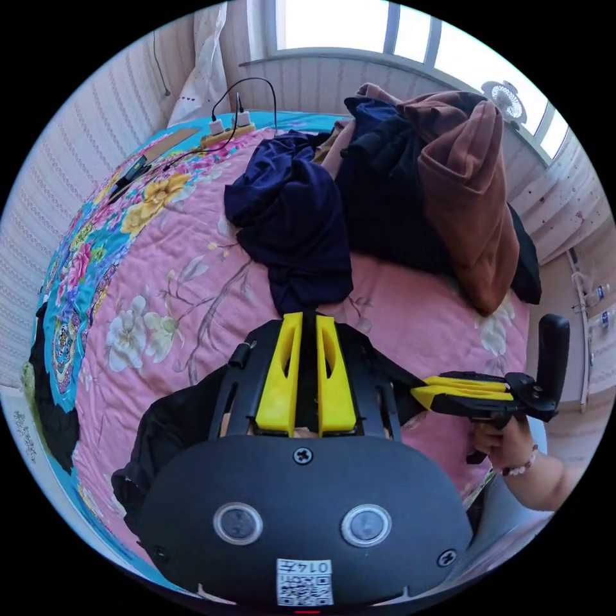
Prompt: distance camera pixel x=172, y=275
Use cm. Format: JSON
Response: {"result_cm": 22.9}

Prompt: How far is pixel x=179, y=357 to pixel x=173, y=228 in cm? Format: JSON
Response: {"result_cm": 25.3}

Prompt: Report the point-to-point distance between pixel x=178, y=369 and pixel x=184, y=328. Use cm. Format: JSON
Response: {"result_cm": 5.5}

